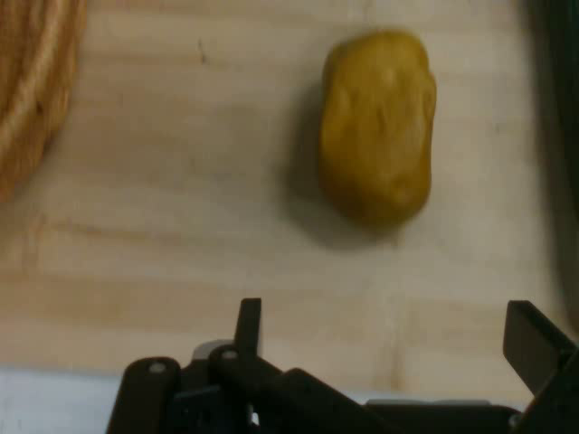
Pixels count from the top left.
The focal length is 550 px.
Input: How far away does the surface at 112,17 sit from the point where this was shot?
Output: around 29.7 centimeters
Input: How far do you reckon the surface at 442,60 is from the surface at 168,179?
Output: around 15.7 centimeters
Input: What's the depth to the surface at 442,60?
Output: around 29.0 centimeters
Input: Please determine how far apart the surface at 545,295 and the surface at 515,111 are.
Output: around 9.4 centimeters
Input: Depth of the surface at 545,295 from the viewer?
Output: around 27.2 centimeters
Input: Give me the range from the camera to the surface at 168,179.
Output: around 28.4 centimeters
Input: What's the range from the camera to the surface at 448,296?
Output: around 27.3 centimeters
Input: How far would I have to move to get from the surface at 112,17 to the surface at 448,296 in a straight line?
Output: around 22.9 centimeters
